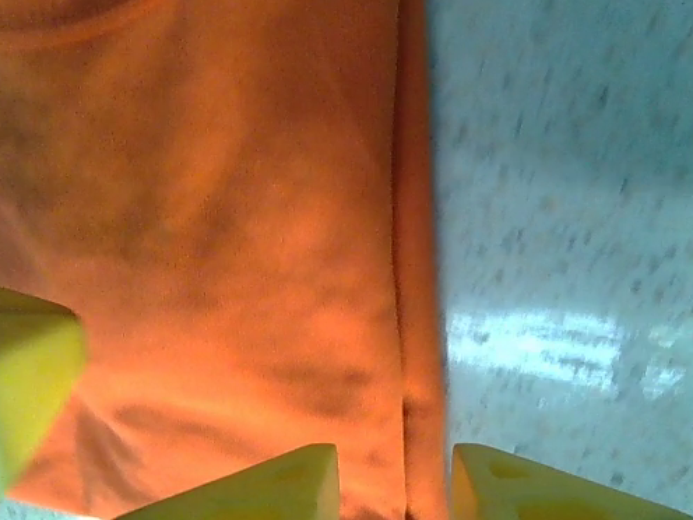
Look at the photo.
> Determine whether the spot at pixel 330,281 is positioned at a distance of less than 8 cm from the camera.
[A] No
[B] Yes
A
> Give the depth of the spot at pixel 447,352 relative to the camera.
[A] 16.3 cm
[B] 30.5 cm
A
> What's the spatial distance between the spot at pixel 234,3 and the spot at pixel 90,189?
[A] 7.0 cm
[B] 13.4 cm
A
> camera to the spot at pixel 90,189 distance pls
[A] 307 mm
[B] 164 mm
B
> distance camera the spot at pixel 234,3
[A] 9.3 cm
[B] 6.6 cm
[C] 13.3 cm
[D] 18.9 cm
C
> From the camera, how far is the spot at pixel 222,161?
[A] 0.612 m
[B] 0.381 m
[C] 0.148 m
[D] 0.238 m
C
